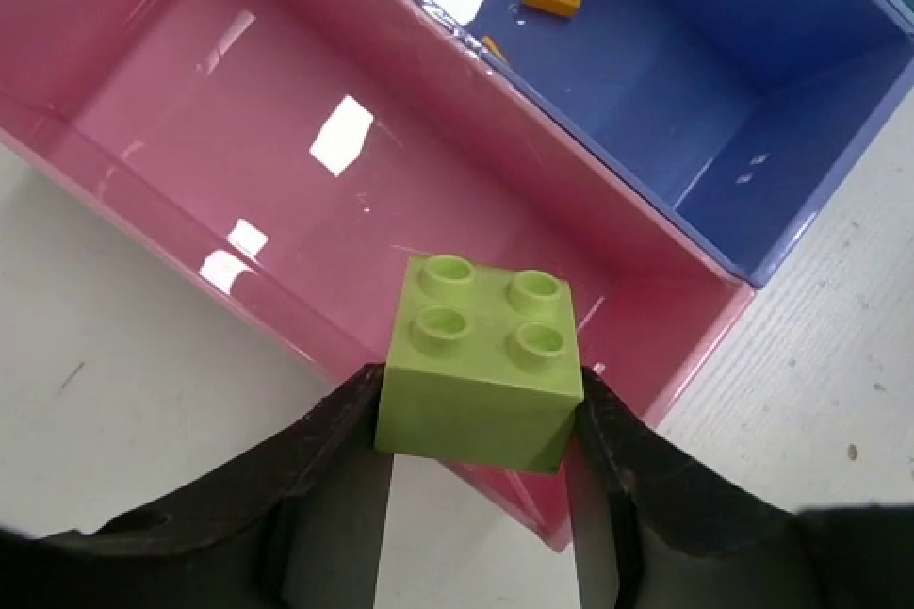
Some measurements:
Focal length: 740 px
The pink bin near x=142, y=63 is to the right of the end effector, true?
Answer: No.
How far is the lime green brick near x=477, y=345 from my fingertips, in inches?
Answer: Something like 1.1 in.
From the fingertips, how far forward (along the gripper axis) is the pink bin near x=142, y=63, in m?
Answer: Close to 0.100 m.
